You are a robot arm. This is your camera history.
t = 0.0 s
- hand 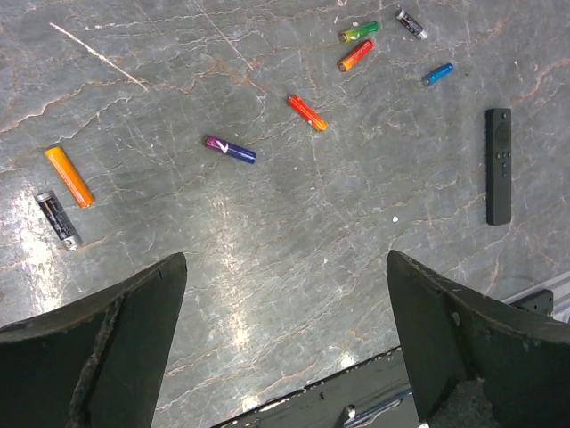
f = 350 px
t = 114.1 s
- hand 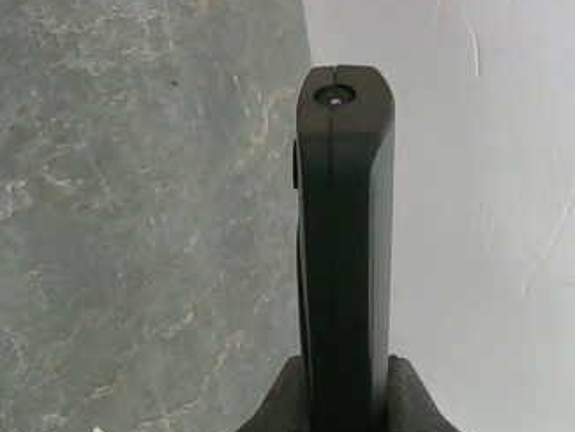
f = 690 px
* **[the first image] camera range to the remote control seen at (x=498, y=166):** 18 inches
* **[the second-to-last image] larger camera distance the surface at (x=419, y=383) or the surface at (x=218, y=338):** the surface at (x=218, y=338)
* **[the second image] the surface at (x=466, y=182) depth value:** 28 inches
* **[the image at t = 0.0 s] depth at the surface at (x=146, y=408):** 4 inches
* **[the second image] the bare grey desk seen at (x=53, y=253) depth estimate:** 11 inches
